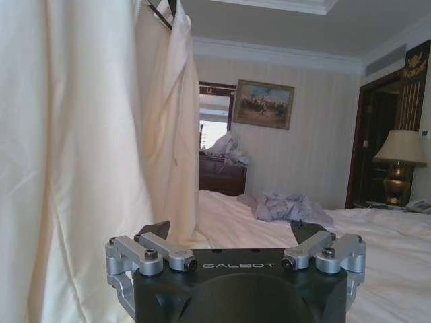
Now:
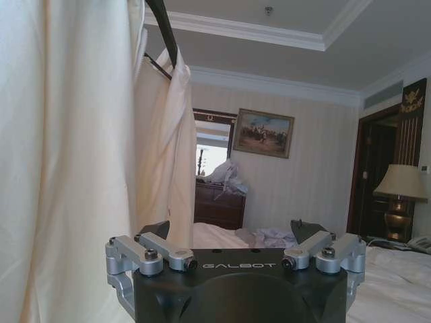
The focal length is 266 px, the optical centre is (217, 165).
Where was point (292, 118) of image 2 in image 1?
[292, 88]
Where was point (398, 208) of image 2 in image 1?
[397, 174]
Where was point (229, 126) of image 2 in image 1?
[228, 98]
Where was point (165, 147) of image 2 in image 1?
[169, 96]
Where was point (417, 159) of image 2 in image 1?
[418, 124]
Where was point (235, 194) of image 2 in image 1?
[236, 165]
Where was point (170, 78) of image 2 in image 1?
[170, 27]
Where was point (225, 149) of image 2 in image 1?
[224, 123]
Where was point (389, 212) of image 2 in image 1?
[388, 177]
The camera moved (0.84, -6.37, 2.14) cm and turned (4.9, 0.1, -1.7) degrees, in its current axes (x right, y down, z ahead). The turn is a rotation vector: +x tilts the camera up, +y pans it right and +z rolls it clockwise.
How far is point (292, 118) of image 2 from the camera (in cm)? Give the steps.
Same point in image 1: (292, 88)
Lens distortion: small
Corrected for the turn = (292, 88) rotated by (-4.9, -0.1, 1.7) degrees = (292, 114)
Disparity in y = 114 - 118 = -4 px, too small to triangulate
Depth ≈ 381.1 cm
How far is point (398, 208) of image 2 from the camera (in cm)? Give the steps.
Same point in image 1: (397, 174)
Lens distortion: small
Corrected for the turn = (397, 174) rotated by (-4.9, -0.1, 1.7) degrees = (397, 202)
Disparity in y = 202 - 208 = -6 px, too small to triangulate
Depth ≈ 249.1 cm
